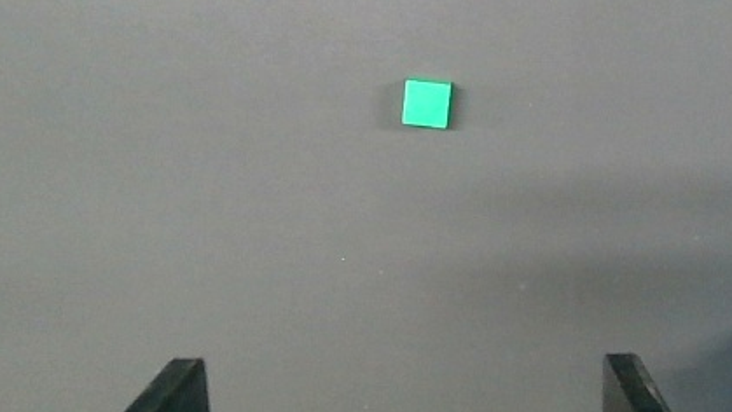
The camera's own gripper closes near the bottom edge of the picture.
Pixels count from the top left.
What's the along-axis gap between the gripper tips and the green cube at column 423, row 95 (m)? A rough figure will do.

0.39 m

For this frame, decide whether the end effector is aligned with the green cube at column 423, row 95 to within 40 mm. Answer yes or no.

no

